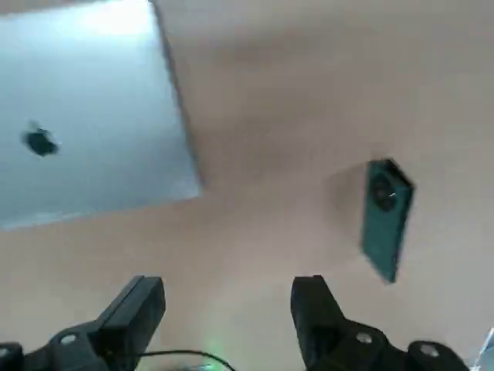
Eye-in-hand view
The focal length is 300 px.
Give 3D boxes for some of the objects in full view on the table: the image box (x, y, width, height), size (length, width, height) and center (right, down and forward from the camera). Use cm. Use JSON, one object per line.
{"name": "green smartphone", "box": [361, 158, 54, 125], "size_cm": [15.5, 2.7, 6.9], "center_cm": [17.6, 4.8, 38.4]}

